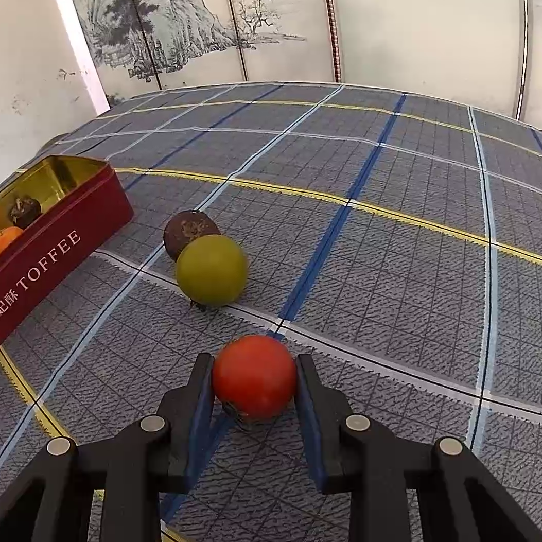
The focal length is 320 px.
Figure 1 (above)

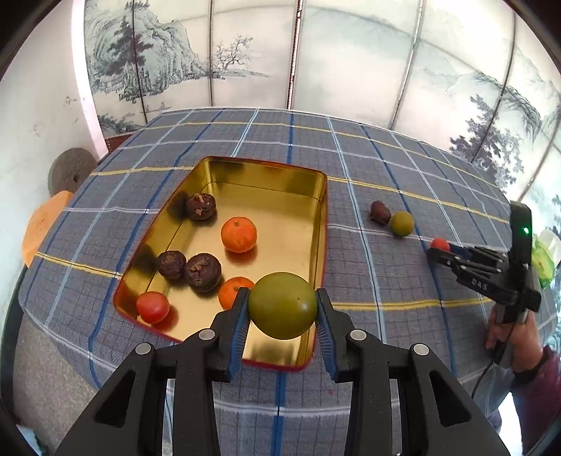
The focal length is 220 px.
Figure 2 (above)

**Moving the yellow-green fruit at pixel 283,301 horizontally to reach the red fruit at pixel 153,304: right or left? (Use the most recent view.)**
Left

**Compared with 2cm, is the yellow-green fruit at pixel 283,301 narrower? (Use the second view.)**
No

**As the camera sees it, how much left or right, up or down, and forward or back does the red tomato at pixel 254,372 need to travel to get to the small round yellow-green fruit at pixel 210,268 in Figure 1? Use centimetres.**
Left by 2.0cm, then up by 3.7cm, then forward by 4.7cm

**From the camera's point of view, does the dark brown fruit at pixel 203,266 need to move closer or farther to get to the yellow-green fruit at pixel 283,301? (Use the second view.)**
Closer

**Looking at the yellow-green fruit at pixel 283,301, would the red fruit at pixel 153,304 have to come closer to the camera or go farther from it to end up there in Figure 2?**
Closer

